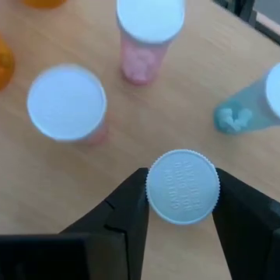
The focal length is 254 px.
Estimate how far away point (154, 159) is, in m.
0.152
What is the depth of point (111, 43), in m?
0.155
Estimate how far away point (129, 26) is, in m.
0.093
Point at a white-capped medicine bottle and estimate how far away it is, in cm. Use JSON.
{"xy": [183, 186], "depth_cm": 8.4}
